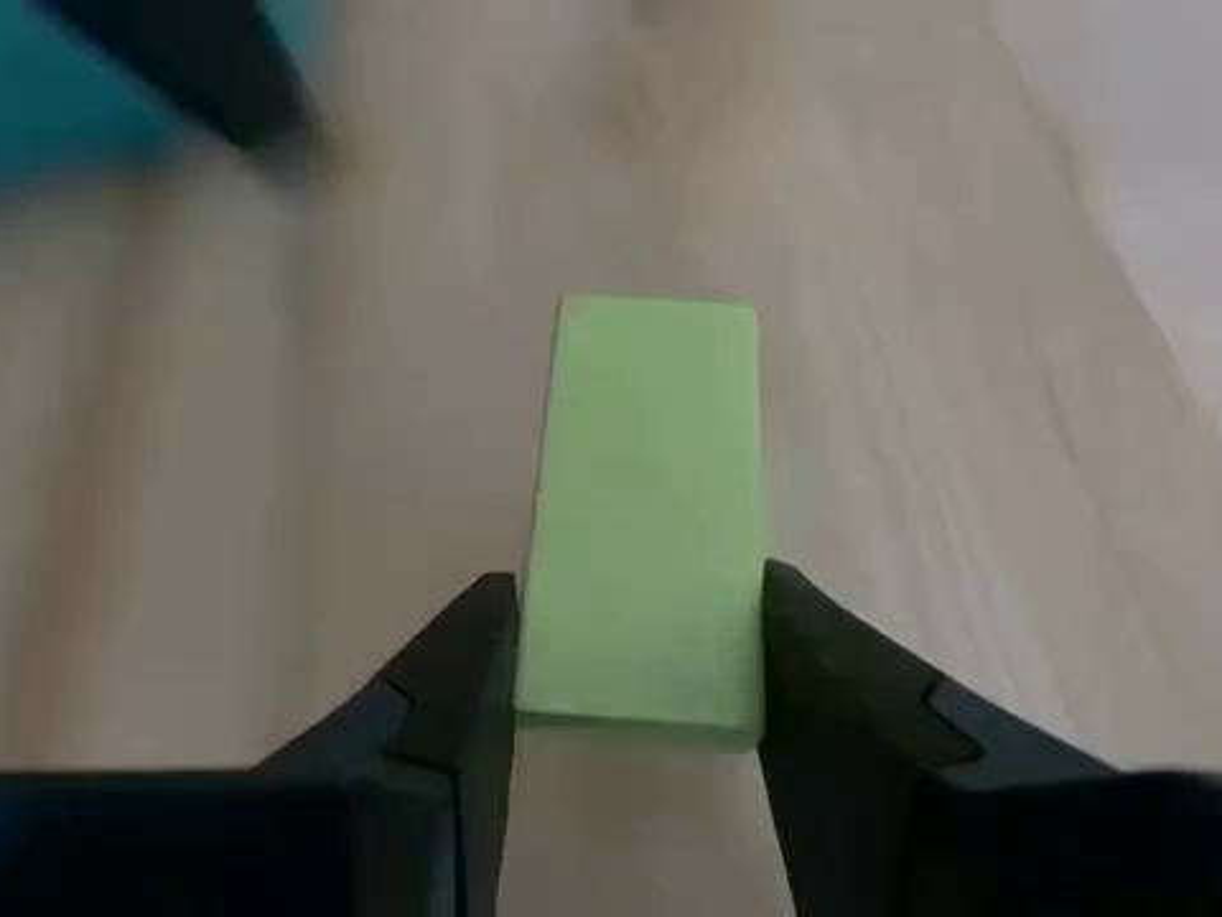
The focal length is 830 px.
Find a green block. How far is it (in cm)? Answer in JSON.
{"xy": [642, 653], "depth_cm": 9.3}
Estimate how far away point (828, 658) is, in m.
0.08
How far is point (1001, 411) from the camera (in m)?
0.16
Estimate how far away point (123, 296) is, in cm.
21.6
